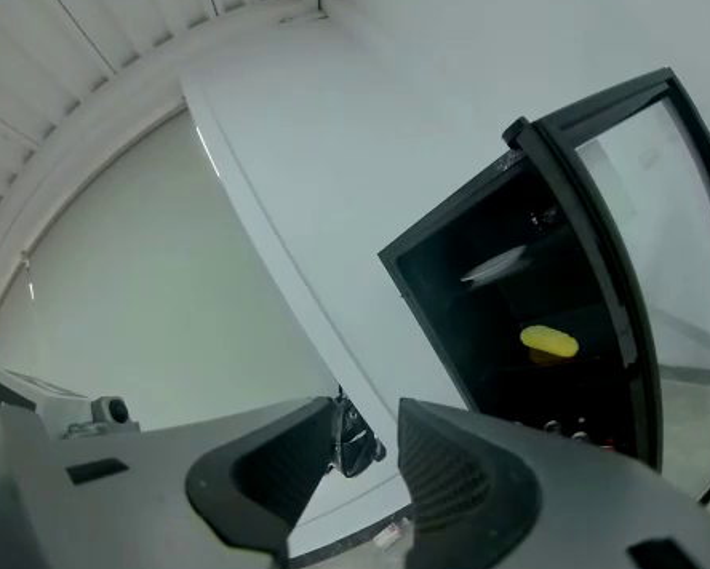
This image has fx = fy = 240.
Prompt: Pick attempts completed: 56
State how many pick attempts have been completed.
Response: 56 pick attempts have been completed.

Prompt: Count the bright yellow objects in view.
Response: There is one bright yellow object.

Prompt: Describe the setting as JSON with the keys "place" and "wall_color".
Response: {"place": "indoor room", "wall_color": "white"}

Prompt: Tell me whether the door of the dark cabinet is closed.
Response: No, it's open.

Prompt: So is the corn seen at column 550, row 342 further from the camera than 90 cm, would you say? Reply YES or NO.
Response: NO

